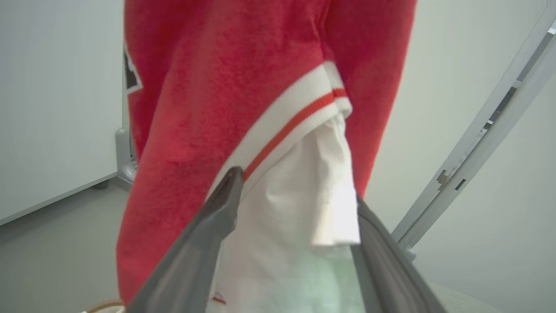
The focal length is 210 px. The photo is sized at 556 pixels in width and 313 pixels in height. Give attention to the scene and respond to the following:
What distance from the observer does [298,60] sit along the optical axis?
0.304ft

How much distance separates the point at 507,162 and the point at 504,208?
13.3 cm

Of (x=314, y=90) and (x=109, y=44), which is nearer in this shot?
(x=314, y=90)

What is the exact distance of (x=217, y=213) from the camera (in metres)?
0.08

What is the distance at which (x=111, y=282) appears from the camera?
531 millimetres

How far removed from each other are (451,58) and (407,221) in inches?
18.06

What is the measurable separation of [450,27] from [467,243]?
591 mm

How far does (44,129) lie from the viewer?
1.631 ft

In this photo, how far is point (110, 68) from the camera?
0.58m

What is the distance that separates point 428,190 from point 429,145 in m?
0.13

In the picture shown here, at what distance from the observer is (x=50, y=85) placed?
0.47 meters

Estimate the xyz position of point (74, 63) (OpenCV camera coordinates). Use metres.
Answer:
(-0.497, -0.226, 0.500)

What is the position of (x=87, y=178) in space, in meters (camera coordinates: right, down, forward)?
(-0.608, 0.073, 0.662)

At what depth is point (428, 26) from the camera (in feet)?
1.56

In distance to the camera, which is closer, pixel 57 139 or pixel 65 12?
pixel 65 12

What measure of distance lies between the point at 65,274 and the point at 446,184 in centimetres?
103.4

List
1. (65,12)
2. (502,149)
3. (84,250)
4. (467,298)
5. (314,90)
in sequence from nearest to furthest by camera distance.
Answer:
(314,90) → (467,298) → (65,12) → (502,149) → (84,250)

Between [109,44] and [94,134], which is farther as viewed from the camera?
[94,134]

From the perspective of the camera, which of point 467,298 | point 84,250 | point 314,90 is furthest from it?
point 84,250

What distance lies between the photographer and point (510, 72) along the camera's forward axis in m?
0.46

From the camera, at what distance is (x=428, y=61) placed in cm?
50.0

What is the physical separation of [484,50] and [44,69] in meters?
0.99

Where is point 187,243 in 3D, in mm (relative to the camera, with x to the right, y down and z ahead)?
(-29, 28, 68)
